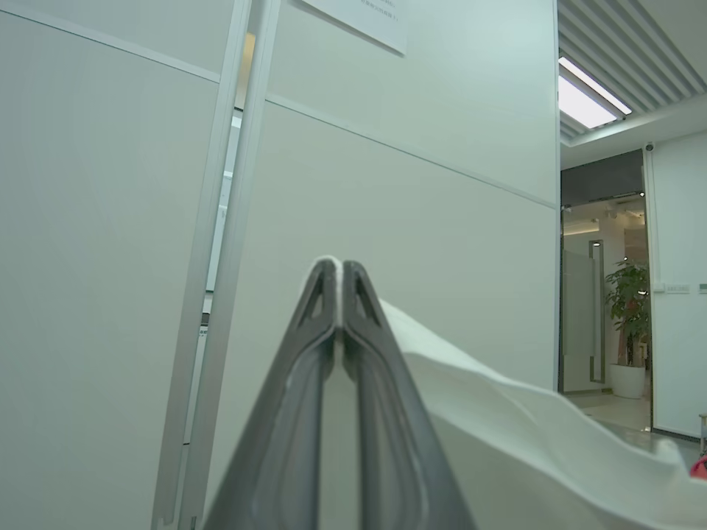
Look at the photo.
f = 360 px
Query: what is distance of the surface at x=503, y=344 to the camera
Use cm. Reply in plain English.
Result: The surface at x=503, y=344 is at a depth of 83.2 centimeters.
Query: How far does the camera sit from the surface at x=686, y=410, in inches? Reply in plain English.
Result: The camera sees the surface at x=686, y=410 at a depth of 114.9 inches.
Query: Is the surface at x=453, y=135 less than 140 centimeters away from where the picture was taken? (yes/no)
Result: yes
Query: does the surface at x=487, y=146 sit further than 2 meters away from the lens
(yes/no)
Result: no
